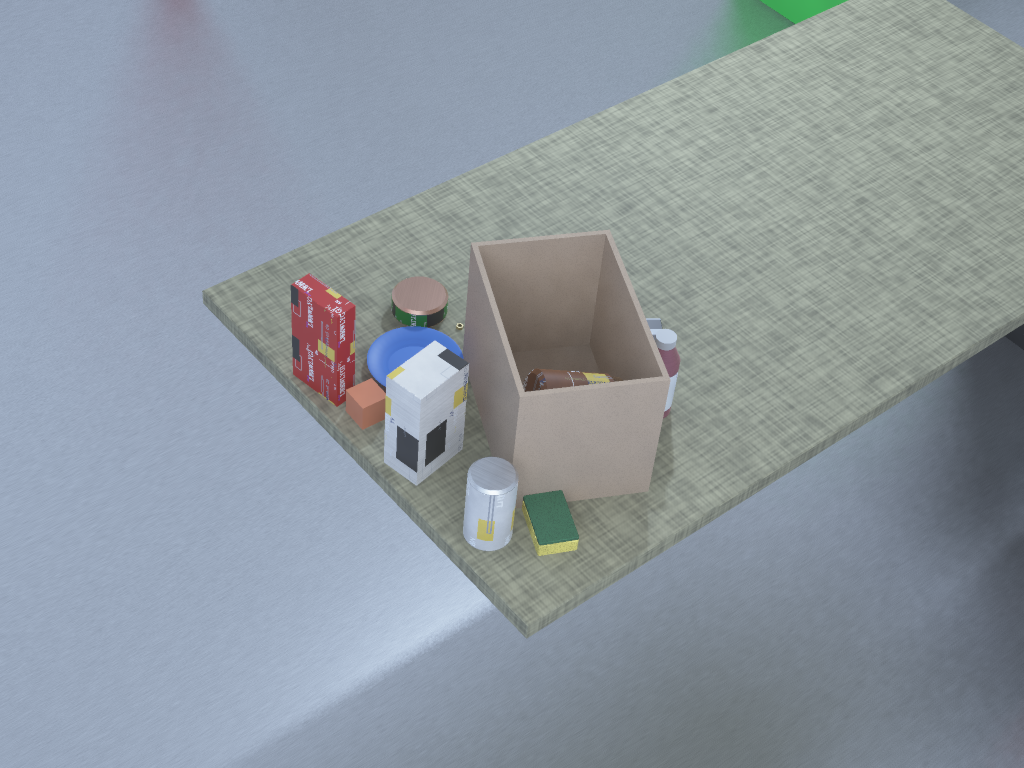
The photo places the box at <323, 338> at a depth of 7.7ft.
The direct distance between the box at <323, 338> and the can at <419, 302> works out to 0.8ft.
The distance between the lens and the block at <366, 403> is 7.7ft.
